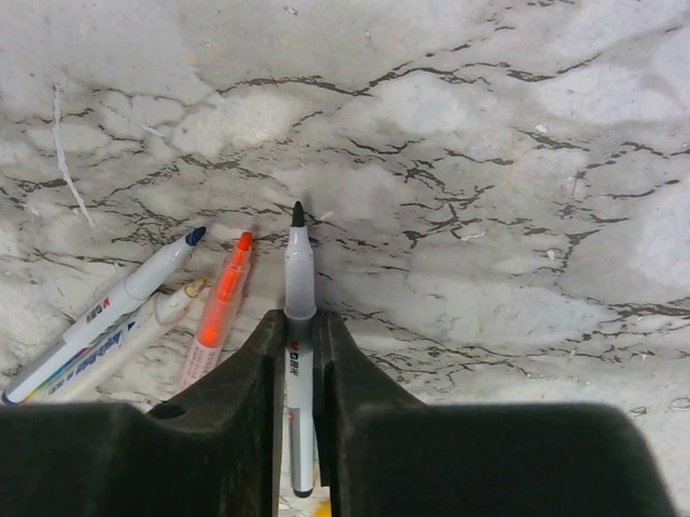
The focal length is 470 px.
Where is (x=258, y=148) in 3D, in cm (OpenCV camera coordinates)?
(-2.3, -2.9, 12.2)

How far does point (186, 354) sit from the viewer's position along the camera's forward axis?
16.9 centimetres

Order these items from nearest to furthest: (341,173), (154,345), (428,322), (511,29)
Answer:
(511,29) < (341,173) < (428,322) < (154,345)

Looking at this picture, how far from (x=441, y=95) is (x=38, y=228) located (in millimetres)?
129

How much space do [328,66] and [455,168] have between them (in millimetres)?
39

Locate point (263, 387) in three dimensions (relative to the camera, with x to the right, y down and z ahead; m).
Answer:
(-0.015, 0.023, 0.085)

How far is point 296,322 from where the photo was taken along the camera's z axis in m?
0.14

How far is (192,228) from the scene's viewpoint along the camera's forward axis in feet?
0.45

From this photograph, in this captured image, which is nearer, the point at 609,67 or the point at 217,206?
the point at 609,67

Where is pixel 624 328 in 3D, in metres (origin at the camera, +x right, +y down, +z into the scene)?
(0.080, 0.020, 0.138)

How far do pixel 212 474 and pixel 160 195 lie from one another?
10.2 centimetres

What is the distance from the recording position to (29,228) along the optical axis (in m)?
0.15

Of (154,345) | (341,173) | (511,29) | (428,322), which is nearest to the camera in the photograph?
(511,29)

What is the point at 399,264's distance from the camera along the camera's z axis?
0.14 meters

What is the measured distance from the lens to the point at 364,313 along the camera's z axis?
0.482ft

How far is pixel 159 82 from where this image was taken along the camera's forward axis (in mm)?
115

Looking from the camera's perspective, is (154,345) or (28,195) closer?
(28,195)

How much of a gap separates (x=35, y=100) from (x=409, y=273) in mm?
113

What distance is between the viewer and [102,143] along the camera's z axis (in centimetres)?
12.6

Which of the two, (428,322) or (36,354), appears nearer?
(428,322)

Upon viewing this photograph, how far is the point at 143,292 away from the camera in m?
0.14

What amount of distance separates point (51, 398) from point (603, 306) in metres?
0.20

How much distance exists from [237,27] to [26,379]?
0.522 feet
